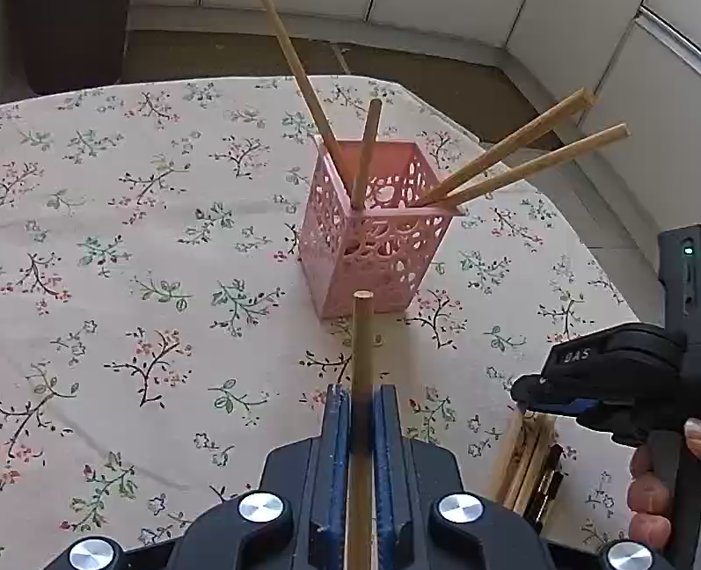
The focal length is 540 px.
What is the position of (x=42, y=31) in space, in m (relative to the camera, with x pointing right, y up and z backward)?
(-0.551, 0.445, -0.773)

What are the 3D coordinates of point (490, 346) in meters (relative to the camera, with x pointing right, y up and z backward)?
(0.103, -0.045, -0.388)

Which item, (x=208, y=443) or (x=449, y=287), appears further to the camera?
(x=449, y=287)

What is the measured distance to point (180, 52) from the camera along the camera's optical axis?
3.521ft

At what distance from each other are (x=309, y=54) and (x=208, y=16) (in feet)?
0.840

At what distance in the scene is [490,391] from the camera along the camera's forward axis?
0.361 meters

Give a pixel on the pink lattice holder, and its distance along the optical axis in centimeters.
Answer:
(379,241), 32.1 centimeters

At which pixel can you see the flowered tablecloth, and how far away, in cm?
(58, 311), 31.8 cm

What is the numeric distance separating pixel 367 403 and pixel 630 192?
105.9cm

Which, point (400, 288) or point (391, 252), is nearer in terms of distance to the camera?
point (391, 252)

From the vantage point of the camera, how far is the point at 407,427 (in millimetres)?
329

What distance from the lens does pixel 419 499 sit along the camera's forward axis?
88 mm

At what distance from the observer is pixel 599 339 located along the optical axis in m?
0.237

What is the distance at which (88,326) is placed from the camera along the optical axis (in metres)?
0.318

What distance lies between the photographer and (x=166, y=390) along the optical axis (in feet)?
1.003

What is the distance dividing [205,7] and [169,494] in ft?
3.746

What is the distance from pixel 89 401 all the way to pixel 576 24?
1.217m

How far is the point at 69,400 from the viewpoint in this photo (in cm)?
28.3

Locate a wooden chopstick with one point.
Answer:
[359,333]

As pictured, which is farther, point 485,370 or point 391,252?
point 485,370
